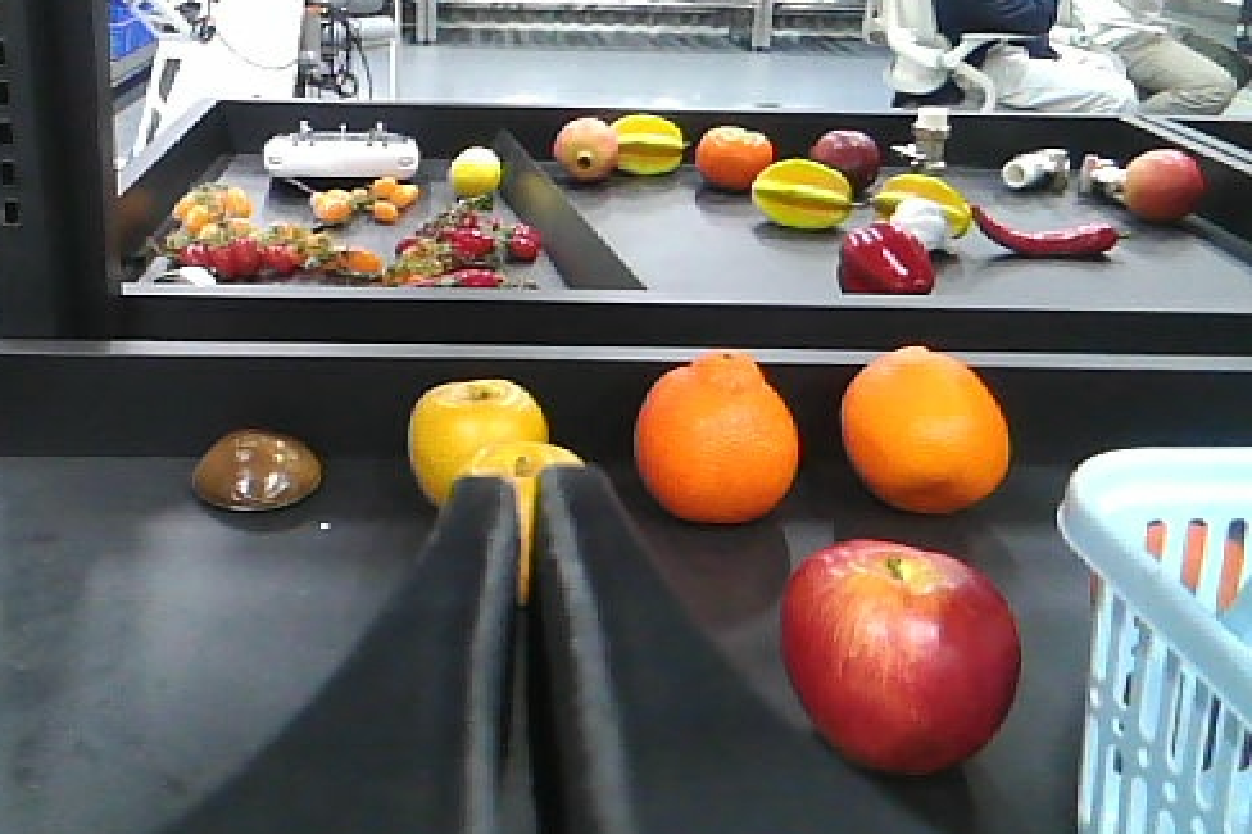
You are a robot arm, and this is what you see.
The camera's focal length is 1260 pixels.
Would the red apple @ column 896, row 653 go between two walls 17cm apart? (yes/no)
yes
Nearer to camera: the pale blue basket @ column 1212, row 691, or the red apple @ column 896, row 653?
the pale blue basket
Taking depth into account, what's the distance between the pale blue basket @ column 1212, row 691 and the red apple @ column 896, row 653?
roughly 14.7cm
